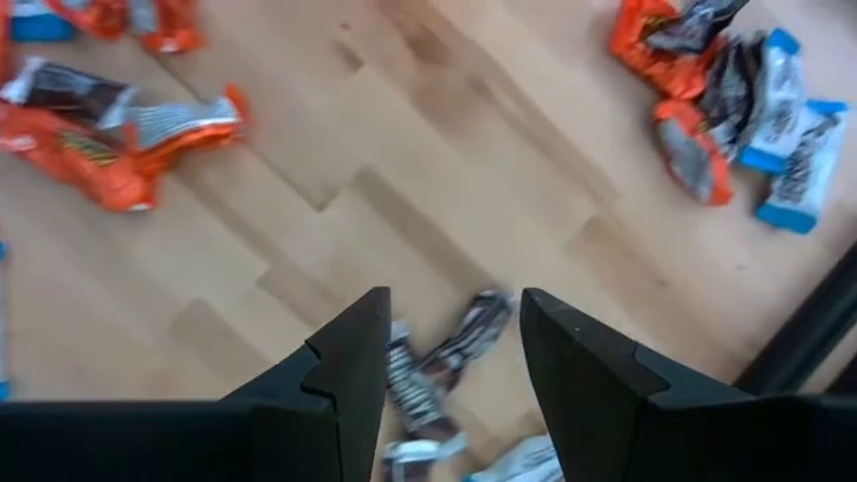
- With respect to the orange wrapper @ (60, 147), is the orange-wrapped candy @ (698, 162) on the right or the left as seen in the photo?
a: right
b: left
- a
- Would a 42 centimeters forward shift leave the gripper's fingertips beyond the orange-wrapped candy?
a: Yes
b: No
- a
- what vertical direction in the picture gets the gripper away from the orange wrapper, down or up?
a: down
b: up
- a
